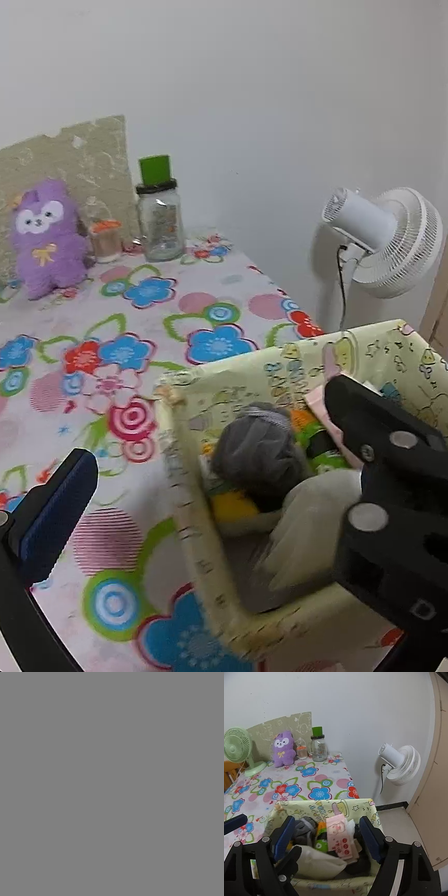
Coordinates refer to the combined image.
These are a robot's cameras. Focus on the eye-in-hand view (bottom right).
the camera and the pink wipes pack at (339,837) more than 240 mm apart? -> nope
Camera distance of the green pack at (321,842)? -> ~170 mm
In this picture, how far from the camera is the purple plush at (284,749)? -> ~516 mm
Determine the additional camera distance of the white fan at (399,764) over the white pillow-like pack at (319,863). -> ~445 mm
